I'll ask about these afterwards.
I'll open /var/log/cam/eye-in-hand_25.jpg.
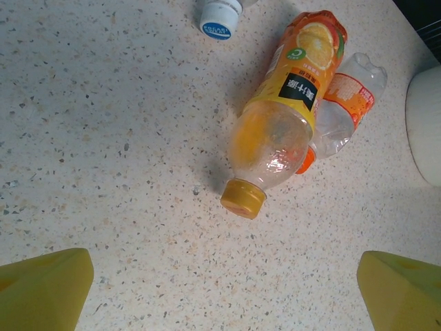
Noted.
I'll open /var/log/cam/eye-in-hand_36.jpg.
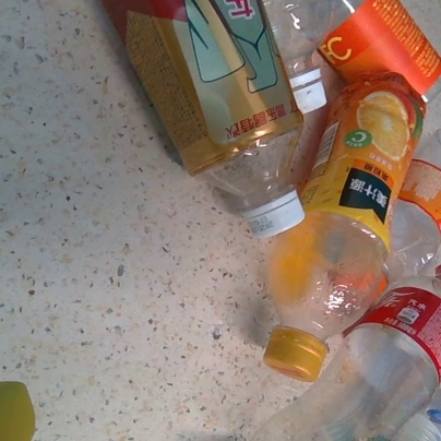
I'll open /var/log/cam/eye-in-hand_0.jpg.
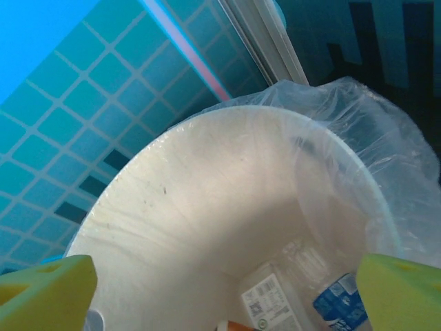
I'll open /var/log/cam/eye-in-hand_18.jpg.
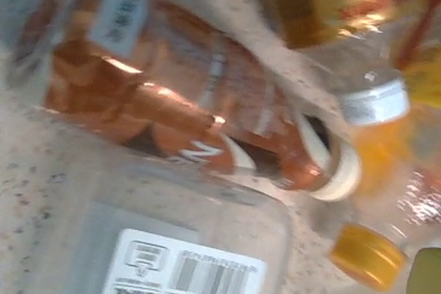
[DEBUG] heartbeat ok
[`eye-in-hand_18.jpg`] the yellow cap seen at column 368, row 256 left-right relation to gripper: right
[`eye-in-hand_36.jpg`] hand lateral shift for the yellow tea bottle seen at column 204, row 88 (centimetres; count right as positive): -1.7
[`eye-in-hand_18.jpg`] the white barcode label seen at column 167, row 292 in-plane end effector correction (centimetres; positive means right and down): (-0.2, +5.8)
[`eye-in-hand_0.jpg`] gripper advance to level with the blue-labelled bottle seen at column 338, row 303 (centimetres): 14.6
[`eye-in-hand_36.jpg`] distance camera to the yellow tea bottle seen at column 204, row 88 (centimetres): 18.5
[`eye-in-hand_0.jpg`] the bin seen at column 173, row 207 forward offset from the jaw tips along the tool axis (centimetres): 17.9
